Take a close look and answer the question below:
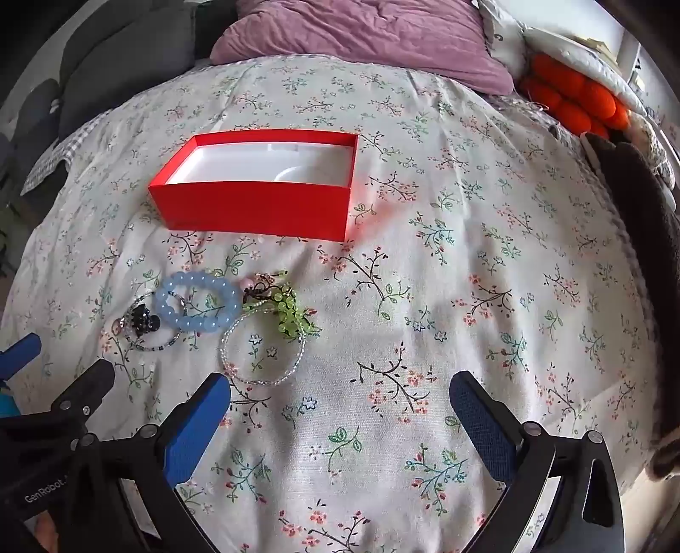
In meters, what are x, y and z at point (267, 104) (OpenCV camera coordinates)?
(-0.115, -0.304, 0.314)

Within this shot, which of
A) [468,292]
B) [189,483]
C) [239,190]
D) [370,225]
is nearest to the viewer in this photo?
[189,483]

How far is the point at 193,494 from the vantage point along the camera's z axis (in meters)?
0.119

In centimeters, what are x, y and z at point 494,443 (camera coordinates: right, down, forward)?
(5.0, 4.7, 6.5)

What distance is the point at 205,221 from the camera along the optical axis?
0.675 feet

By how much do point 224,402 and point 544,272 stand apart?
294 millimetres

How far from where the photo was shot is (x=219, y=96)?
1.042ft

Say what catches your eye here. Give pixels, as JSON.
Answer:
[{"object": "clear bead bracelet", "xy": [263, 349]}]

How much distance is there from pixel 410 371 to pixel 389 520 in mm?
107

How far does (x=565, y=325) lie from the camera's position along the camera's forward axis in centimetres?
18.4

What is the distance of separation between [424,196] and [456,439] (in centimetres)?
22.6

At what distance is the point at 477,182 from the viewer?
0.272 metres

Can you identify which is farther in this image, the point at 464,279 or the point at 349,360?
the point at 464,279

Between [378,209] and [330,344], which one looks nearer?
[330,344]

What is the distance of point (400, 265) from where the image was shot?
208 millimetres

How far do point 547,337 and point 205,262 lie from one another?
310 millimetres

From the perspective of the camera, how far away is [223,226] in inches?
8.29

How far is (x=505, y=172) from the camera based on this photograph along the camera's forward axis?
0.290 metres
